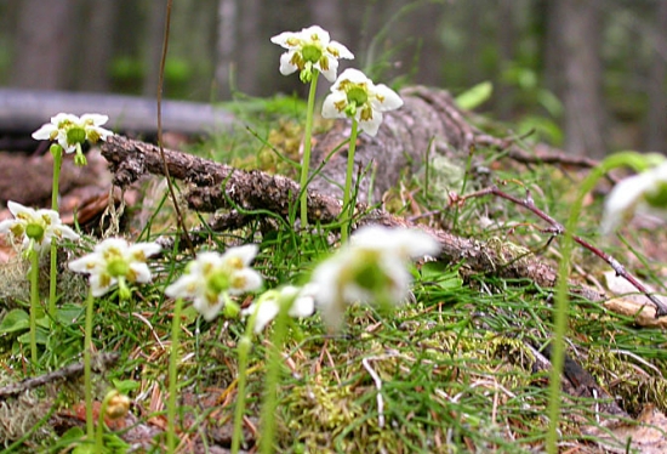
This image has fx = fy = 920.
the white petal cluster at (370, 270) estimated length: 2 cm
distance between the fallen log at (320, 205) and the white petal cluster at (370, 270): 9 cm
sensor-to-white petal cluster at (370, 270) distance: 16 cm
